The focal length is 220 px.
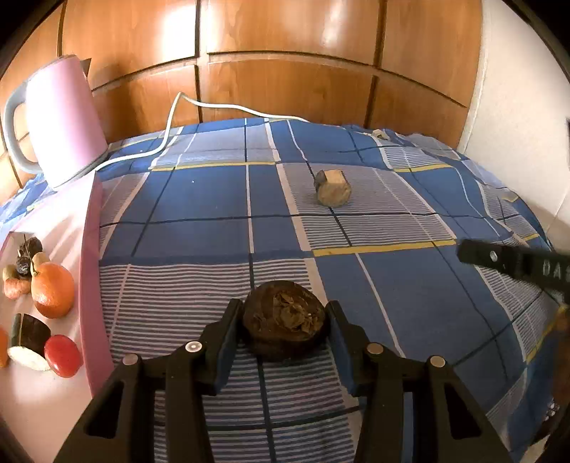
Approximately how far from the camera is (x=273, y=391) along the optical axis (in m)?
0.09

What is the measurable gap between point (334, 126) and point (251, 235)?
273mm

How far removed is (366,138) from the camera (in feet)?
0.99

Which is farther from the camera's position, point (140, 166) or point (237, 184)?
point (140, 166)

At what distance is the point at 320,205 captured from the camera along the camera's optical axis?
0.20 m

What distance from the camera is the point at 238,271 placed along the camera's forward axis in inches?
5.49

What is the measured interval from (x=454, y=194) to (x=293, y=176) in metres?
0.26

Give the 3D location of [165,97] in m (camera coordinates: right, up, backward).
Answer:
(-0.244, 0.314, -0.328)

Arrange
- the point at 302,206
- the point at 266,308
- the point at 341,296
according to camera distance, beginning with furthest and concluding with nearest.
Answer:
the point at 302,206
the point at 341,296
the point at 266,308

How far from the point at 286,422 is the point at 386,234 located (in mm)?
164

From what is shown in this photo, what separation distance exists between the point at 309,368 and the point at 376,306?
0.06 metres

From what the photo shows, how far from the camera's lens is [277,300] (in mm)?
101

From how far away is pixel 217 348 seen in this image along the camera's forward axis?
0.241ft

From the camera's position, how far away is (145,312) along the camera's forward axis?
0.359 feet

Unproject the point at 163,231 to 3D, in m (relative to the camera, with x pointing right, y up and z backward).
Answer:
(-0.098, 0.013, -0.161)

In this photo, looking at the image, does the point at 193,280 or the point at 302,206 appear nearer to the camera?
the point at 193,280

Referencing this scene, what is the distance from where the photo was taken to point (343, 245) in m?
0.17

